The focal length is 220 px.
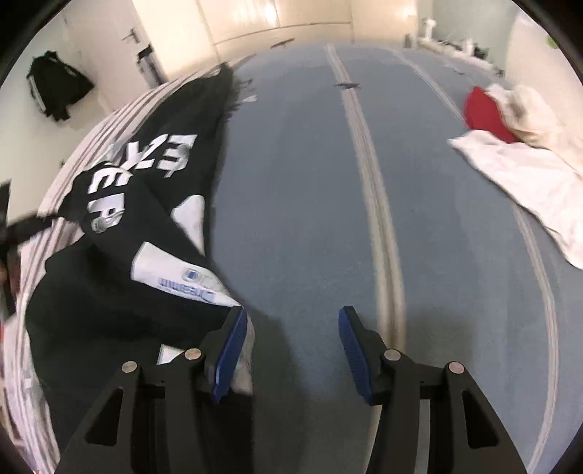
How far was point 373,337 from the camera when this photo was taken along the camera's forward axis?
0.082 m

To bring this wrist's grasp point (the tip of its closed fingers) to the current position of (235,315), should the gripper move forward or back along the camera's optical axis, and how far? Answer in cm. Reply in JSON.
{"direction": "back", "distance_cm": 3.0}

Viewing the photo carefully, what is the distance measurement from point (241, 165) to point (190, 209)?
0.231 feet

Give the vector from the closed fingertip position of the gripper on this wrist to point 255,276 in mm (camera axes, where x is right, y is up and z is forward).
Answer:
(-27, 18, 27)

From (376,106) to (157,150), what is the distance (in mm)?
280

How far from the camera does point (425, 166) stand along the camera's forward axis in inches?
6.83

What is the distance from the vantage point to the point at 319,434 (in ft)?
0.330

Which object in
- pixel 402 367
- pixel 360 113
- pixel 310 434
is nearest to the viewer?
pixel 402 367

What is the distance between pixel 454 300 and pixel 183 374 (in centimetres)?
15.8

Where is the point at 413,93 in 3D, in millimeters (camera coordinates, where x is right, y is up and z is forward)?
(175, 227, 235)

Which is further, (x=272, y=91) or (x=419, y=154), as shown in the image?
(x=272, y=91)

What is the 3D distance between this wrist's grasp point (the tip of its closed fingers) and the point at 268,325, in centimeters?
2.3

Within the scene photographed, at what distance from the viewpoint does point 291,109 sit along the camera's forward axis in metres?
0.248

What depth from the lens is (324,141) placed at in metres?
0.208

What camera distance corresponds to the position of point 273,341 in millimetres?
134

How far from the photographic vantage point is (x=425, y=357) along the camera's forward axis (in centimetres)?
11.0

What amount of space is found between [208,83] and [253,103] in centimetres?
14.7

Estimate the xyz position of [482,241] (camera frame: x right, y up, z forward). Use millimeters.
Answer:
(152, 6, 133)

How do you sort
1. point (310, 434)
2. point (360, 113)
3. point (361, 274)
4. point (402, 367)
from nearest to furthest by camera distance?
point (402, 367)
point (310, 434)
point (361, 274)
point (360, 113)

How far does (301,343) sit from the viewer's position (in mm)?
130

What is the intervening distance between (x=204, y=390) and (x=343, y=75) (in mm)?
416

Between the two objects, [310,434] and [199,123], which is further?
[199,123]

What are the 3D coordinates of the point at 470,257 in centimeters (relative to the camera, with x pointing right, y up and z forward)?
(13.3, -0.6, 13.0)

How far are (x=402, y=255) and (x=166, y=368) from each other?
0.494 ft

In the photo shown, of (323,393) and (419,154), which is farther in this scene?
(419,154)

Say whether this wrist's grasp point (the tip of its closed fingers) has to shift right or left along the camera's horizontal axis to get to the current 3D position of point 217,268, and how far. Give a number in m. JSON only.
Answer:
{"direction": "left", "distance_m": 0.058}

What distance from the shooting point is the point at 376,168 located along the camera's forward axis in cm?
18.1
